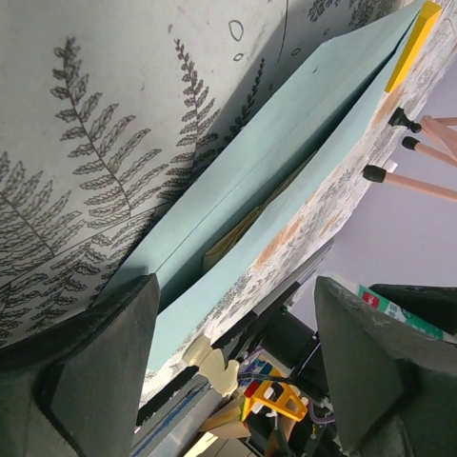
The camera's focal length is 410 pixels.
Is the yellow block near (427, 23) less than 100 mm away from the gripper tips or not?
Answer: nope
